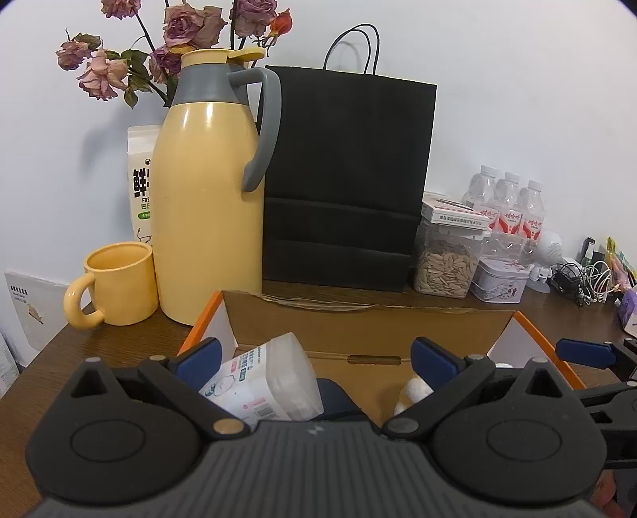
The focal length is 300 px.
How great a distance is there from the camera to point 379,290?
46.5 cm

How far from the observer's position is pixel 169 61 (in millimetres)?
261

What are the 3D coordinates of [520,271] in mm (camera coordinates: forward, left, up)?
(438, -361, -10)

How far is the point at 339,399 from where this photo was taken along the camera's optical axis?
0.689 feet

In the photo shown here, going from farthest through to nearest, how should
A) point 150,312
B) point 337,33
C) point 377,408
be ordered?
1. point 337,33
2. point 150,312
3. point 377,408

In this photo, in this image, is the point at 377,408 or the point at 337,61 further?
the point at 337,61

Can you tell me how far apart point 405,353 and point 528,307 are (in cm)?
33.2

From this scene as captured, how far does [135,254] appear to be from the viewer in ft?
1.107

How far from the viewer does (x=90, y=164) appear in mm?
493

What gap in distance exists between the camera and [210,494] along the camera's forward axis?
0.122 feet

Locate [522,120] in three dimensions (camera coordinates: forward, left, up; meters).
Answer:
(0.450, -0.424, 0.300)

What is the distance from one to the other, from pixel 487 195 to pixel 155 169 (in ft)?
1.765

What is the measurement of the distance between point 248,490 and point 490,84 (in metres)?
0.654

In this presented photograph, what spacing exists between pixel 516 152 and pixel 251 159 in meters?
0.534

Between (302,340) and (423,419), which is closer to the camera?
(423,419)

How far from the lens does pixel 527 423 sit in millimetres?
49

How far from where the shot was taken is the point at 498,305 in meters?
0.449

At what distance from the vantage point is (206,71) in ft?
0.798

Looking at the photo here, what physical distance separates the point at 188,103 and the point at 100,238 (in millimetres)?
494

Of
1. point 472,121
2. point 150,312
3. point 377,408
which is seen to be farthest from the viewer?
point 472,121

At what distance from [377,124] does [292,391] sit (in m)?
0.359

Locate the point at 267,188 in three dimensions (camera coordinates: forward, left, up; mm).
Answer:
(419, 71, 112)

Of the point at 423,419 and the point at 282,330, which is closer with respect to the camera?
the point at 423,419
